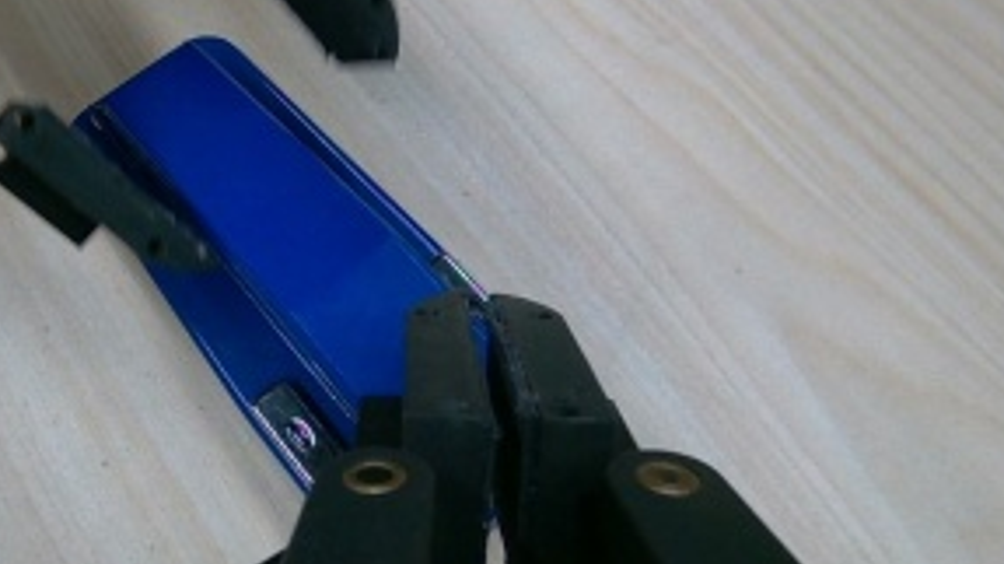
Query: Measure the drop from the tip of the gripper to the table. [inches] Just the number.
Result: 2.4
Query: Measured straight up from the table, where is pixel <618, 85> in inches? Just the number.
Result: 0.0
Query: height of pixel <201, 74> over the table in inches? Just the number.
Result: 0.9
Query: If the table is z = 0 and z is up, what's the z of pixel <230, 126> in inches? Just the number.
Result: 1.0
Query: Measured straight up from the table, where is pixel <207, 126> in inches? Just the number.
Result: 1.0
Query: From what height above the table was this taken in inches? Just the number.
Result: 6.7
